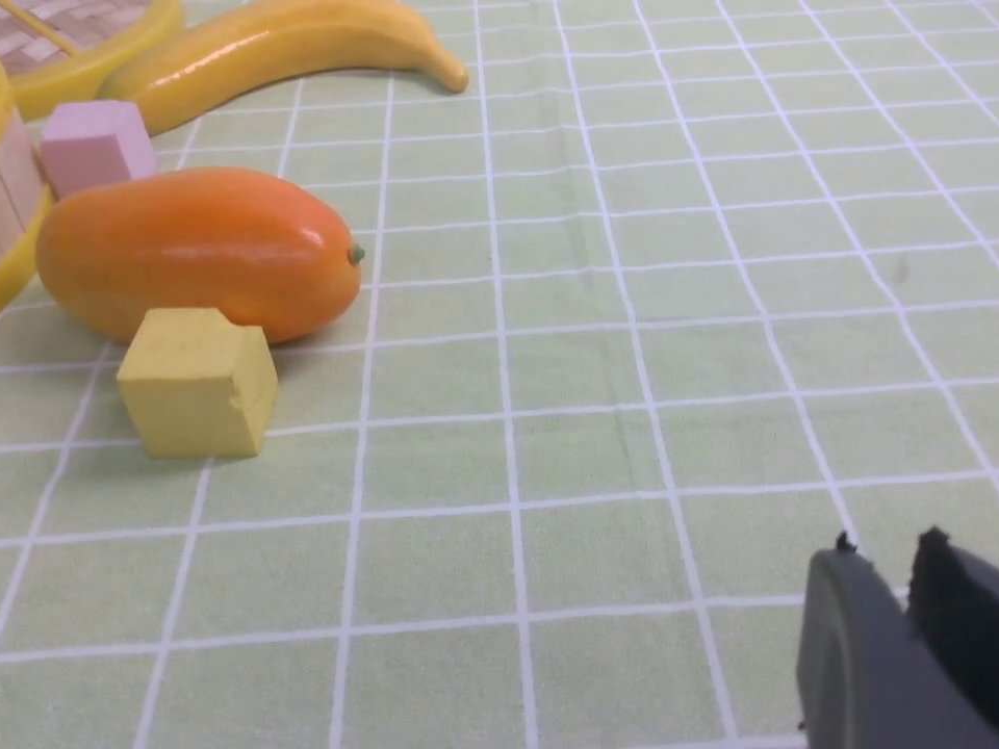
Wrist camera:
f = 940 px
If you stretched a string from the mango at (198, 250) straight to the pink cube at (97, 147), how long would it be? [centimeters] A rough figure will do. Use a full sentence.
The distance from the mango at (198, 250) to the pink cube at (97, 147) is 13 centimeters.
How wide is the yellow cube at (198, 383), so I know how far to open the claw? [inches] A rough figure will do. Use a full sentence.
The yellow cube at (198, 383) has a width of 2 inches.
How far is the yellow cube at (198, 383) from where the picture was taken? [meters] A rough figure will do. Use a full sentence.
The estimated depth of the yellow cube at (198, 383) from the camera is 0.29 meters.
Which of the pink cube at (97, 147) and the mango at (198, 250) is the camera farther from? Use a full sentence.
Seen from the camera, of the pink cube at (97, 147) and the mango at (198, 250) the further one is the pink cube.
